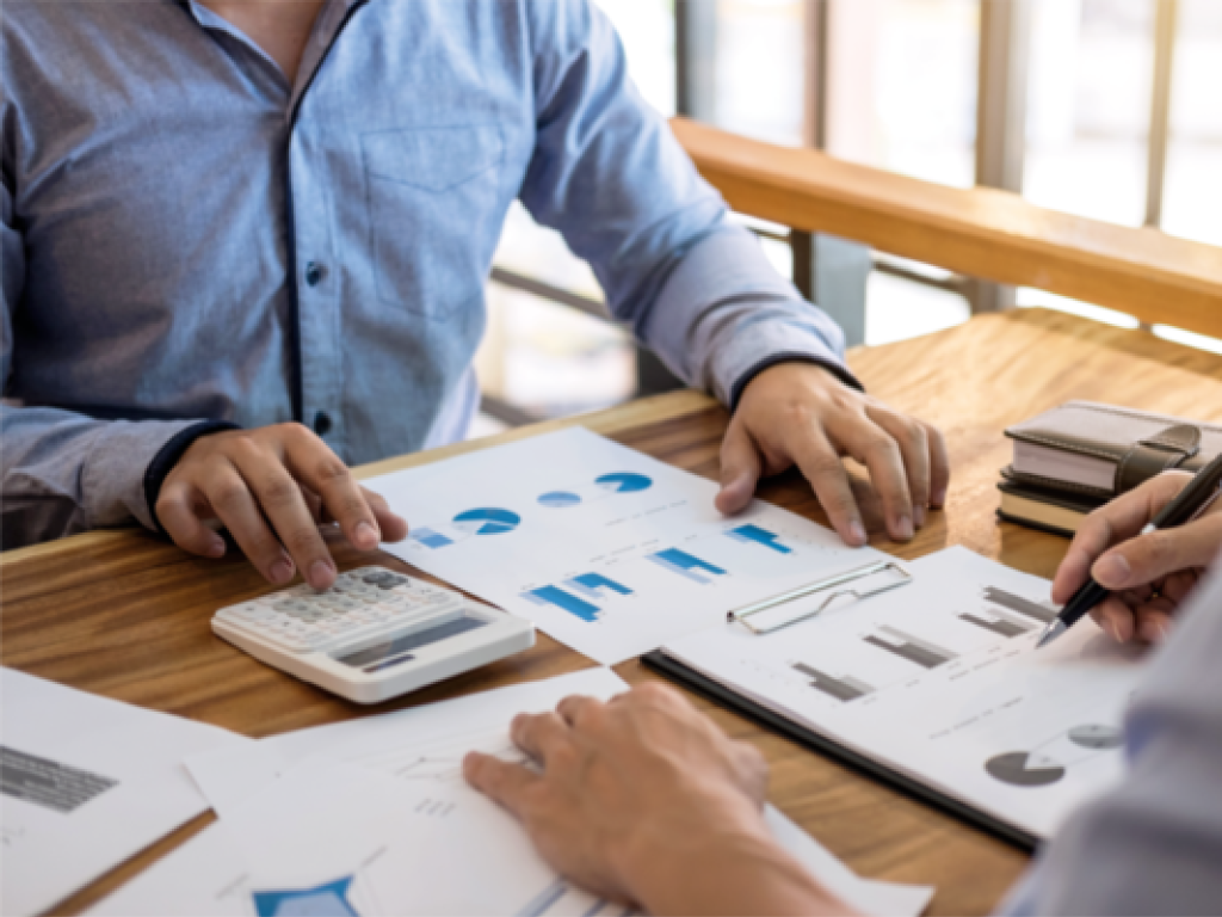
Prompt: Give me the depth of the printed chart page at pixel column 600, row 542.
Response: 110 cm

Prompt: Where along the depth axis is the black clipboard at pixel column 838, row 752, counting from the camera?
Response: 89 cm

Prompt: Which is the more faraway one, the surface at column 642, row 203 or the surface at column 1185, row 534?
Response: the surface at column 642, row 203

Prompt: Camera-to-surface at column 434, row 337 range?
Response: 147 cm

Prompt: Tell me how far into the scene the surface at column 409, row 407 sits, measured from the camera.
Response: 147 cm

Prompt: Could you work out the distance between the printed chart page at pixel column 600, row 542 and the black clipboard at pixel column 838, row 752?
Response: 26 cm

Prompt: So how far is the surface at column 434, row 337 from the surface at column 642, row 203?
Response: 19 cm

